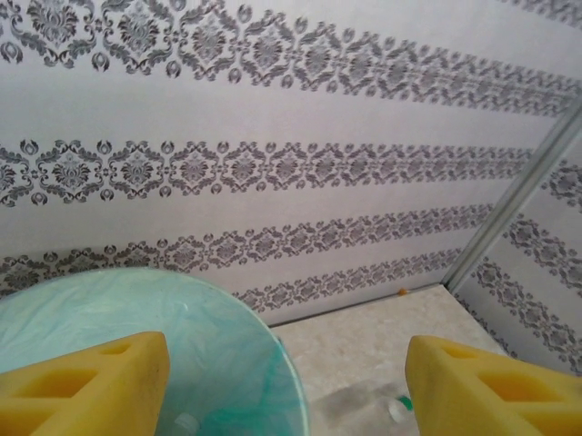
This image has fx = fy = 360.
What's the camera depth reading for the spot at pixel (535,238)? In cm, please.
75.2
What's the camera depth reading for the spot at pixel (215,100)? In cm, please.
36.0
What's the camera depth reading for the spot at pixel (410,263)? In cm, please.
79.6
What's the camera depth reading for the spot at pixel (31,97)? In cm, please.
28.8
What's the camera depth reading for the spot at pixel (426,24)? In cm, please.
41.4
